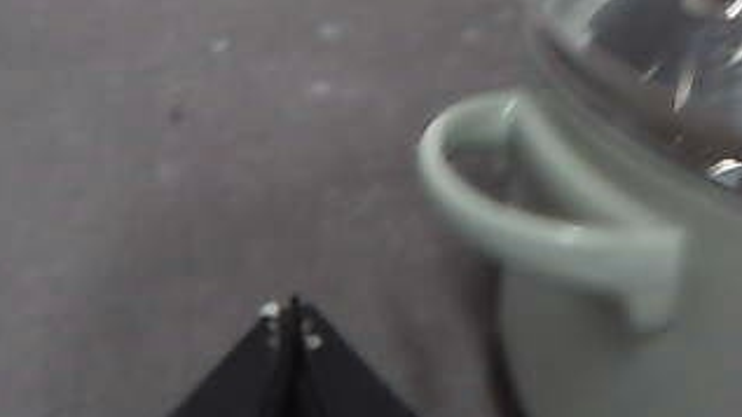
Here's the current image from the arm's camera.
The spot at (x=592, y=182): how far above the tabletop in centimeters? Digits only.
11.8
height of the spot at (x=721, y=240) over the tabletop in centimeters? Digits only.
12.3
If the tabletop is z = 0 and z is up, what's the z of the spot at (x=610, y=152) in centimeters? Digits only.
12.7
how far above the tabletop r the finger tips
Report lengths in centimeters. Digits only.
15.9
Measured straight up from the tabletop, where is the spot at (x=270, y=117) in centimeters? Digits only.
0.0
